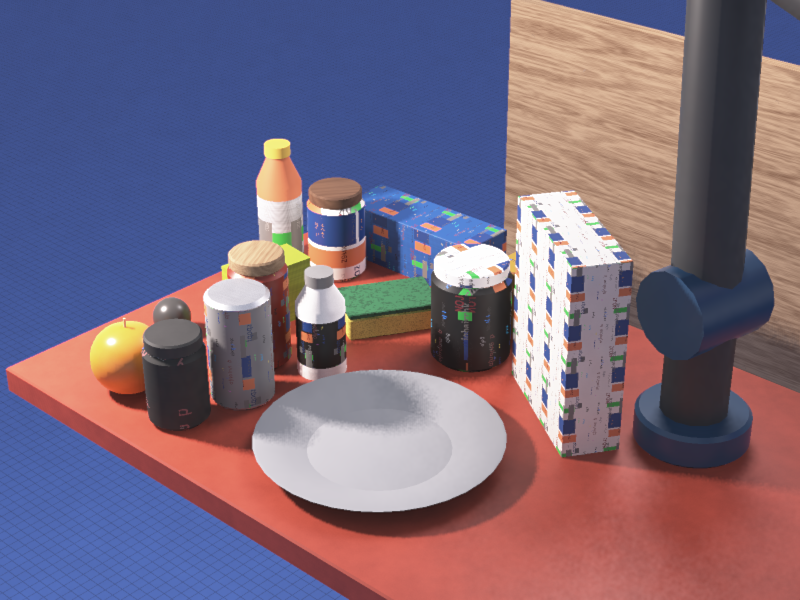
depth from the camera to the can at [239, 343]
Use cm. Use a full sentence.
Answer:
The camera sees the can at [239, 343] at a depth of 147 centimeters.
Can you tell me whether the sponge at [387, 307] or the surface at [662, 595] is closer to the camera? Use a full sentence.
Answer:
In the depth comparison of the sponge at [387, 307] and the surface at [662, 595], the closer one is the surface at [662, 595].
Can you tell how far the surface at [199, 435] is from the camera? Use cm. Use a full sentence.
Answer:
Looking through the camera, the surface at [199, 435] is about 147 centimeters away.
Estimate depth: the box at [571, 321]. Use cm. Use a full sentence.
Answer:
The estimated depth of the box at [571, 321] from the camera is 136 centimeters.
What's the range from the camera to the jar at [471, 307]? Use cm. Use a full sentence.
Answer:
The depth of the jar at [471, 307] is 153 centimeters.
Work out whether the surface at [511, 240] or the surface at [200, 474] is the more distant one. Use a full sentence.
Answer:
Between the surface at [511, 240] and the surface at [200, 474], the object deeper in the scene is the surface at [511, 240].
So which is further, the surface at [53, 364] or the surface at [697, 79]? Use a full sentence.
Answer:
Between the surface at [53, 364] and the surface at [697, 79], the one lying at greater depth is the surface at [53, 364].
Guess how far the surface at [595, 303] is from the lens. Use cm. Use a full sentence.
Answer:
The surface at [595, 303] sits 136 centimeters from the camera.
